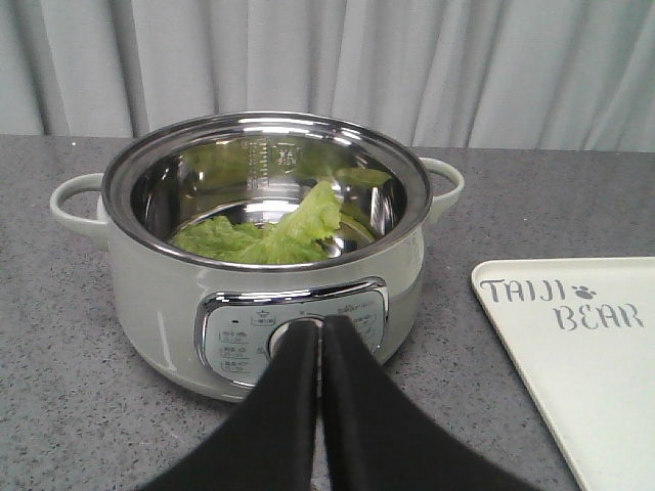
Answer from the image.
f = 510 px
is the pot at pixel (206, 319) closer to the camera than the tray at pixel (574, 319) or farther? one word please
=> closer
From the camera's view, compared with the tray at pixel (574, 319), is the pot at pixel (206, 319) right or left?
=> left
